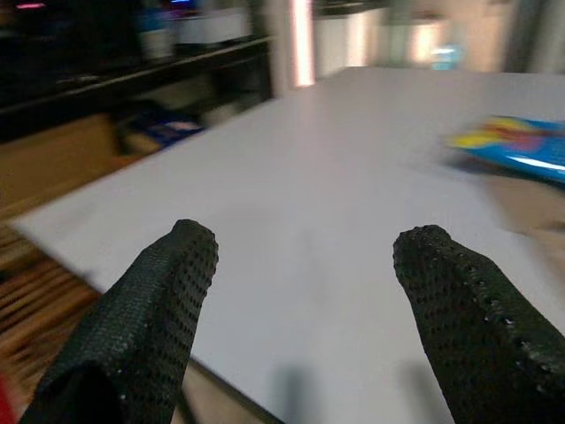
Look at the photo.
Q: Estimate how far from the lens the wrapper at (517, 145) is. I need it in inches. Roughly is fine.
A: 12 in.
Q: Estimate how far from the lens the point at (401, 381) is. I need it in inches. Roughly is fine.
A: 7 in.
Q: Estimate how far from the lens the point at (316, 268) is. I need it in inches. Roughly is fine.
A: 10 in.
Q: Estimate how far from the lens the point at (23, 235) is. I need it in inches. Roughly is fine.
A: 13 in.
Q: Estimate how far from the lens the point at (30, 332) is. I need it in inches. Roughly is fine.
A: 31 in.
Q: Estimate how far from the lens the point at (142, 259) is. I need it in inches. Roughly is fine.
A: 3 in.
